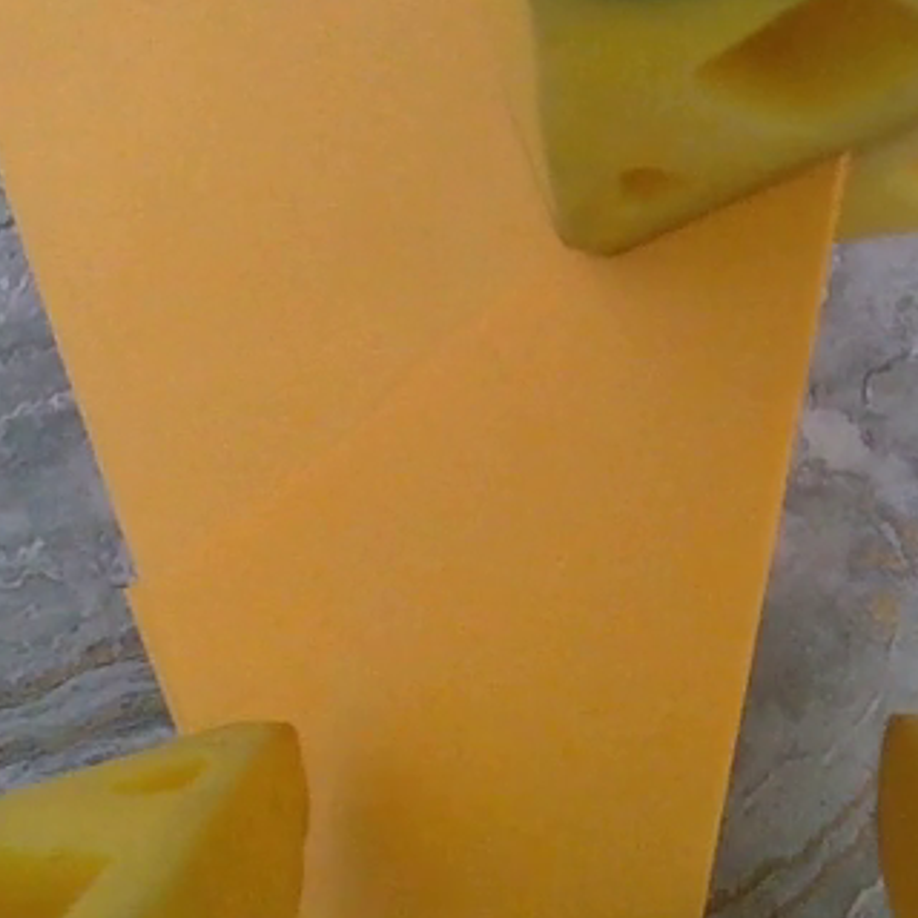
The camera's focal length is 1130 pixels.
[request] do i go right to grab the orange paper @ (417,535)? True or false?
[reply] False
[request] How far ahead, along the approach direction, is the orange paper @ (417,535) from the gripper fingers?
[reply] Looks like 1.4 centimeters.
